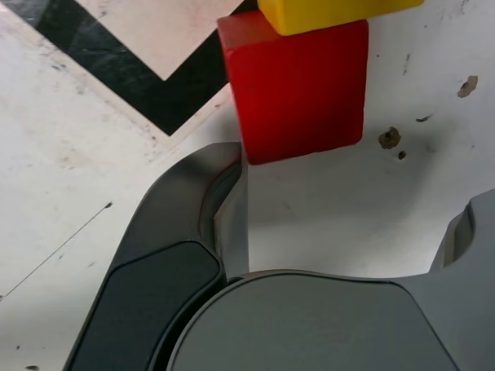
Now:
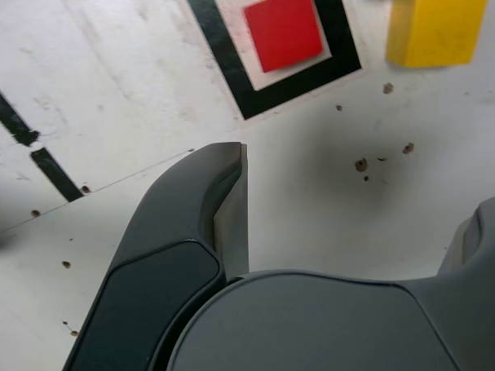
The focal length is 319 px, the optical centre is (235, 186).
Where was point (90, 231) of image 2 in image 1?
[36, 332]
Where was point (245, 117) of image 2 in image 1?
[170, 131]
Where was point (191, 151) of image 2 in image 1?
[110, 206]
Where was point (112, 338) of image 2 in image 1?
on the gripper
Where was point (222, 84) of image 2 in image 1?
[99, 90]
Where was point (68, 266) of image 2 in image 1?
[35, 369]
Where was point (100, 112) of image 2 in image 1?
out of view
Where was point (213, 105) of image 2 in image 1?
[104, 130]
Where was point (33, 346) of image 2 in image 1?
out of view
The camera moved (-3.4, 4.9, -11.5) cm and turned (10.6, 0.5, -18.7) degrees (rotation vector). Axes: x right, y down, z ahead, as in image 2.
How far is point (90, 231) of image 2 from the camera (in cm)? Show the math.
Match in image 1: (36, 332)
Lens distortion: small
With the camera's turn undone = (36, 332) rotated by (-10.6, -0.5, 18.7) degrees = (-36, 328)
Parallax in x = -36 - 90 = -126 px
Pixels from centre = -36 - 235 = -271 px
Depth = (focal length * move right - pixels from centre * move ahead) / parallax = (319 * (-3.4) - (-271) * (-11.5)) / (-126) = (-1084.6 - 3116.5) / (-126) = -4201.1 / (-126) = 33.3 cm
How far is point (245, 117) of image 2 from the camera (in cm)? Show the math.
Match in image 1: (170, 131)
Lens distortion: small
With the camera's turn undone = (170, 131) rotated by (-10.6, -0.5, 18.7) degrees = (180, 172)
Parallax in x = 180 - 245 = -65 px
Pixels from centre = 180 - 235 = -55 px
Depth = (focal length * move right - pixels from centre * move ahead) / parallax = (319 * (-3.4) - (-55) * (-11.5)) / (-65) = (-1084.6 - 632.5) / (-65) = -1717.1 / (-65) = 26.4 cm
